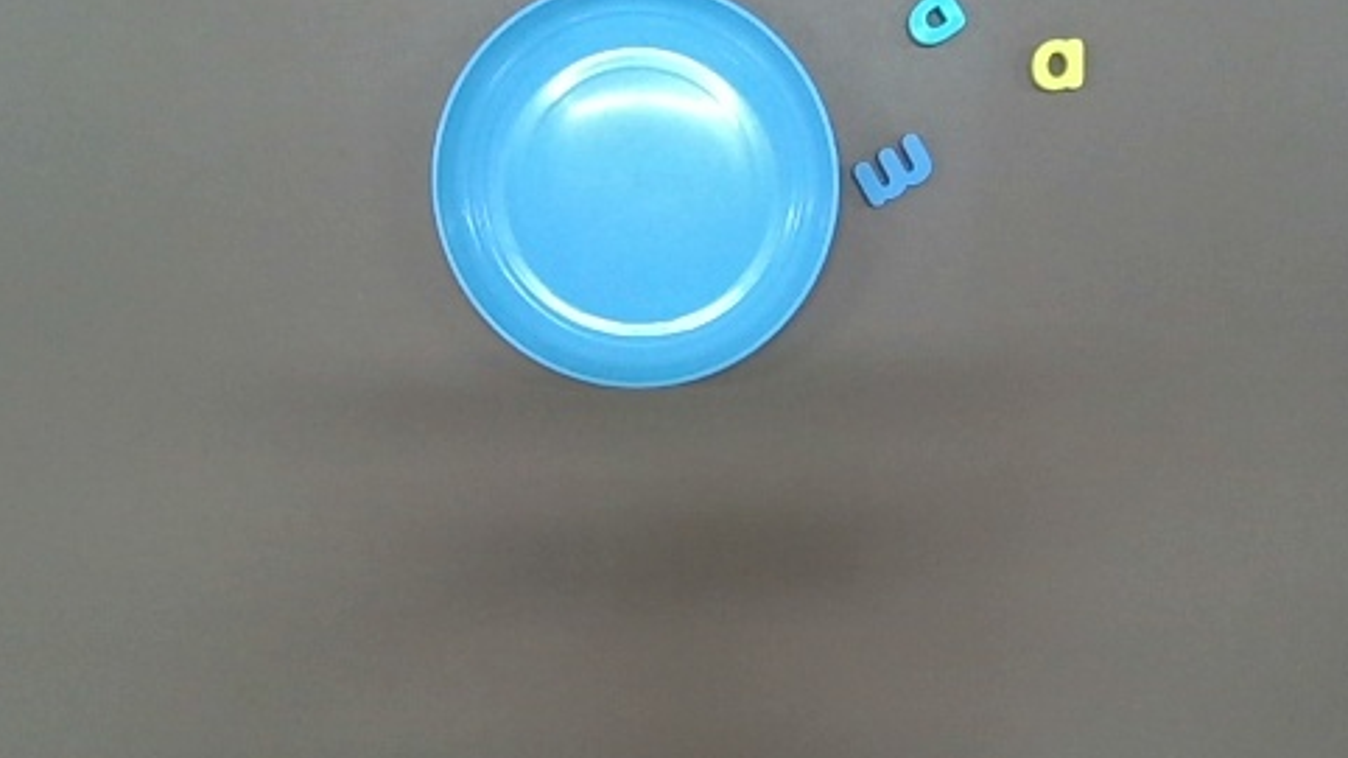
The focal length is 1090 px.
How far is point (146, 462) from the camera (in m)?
0.582
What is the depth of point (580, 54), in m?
0.532
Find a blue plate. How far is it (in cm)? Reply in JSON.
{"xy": [633, 158], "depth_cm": 54.4}
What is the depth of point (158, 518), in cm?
58.8
